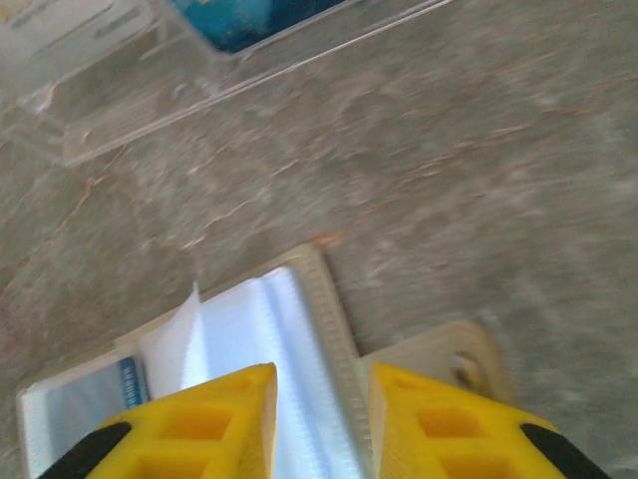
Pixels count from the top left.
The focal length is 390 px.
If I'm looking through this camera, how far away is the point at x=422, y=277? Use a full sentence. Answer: The z-distance from the camera to the point at x=422, y=277 is 4.7 inches.
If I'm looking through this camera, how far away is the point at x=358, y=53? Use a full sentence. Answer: The z-distance from the camera to the point at x=358, y=53 is 5.5 inches.
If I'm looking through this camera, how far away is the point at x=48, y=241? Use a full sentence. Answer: The z-distance from the camera to the point at x=48, y=241 is 7.8 inches.
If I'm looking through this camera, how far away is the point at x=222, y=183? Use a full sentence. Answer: The z-distance from the camera to the point at x=222, y=183 is 6.2 inches.
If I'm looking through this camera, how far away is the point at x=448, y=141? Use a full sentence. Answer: The z-distance from the camera to the point at x=448, y=141 is 4.8 inches.
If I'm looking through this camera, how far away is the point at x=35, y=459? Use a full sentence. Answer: The z-distance from the camera to the point at x=35, y=459 is 6.6 inches.
